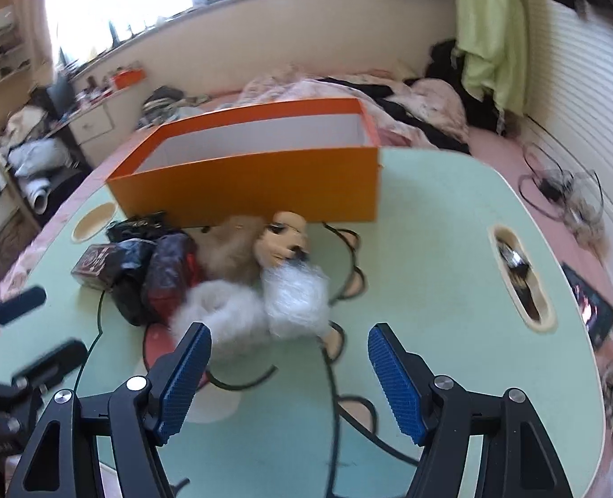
**Question:** Taking depth into account, what's the distance between the dark red case located at [168, 271] and the tan plush toy located at [282, 244]?
**Answer:** 2.8 inches

**Question:** Taking depth into account, what's the distance between the surface at [206, 218] and the open orange box located at [253, 181]?
**Answer:** 2.5 inches

**Question:** Taking depth into account, what's the distance between the surface at [374, 315] and the surface at [328, 198]?
**Answer:** 3.6 inches

**Question:** Taking depth into account, what's the distance between the surface at [513, 188] and the surface at [447, 445]?
**Answer:** 27.9 inches

**Question:** Taking depth into account, what's the distance between the surface at [467, 205] and the surface at [91, 116]?
**Answer:** 67.6 inches

**Question:** How much depth separates the tan plush toy located at [282, 244] from the open orange box located at [253, 181]?
**Answer:** 1.1 inches

**Question:** Estimate depth: the dark red case located at [168, 271].
**Answer:** 5.8 inches

**Question:** What's the depth of the surface at [374, 315] in this frame?
**Answer:** 6.3 inches

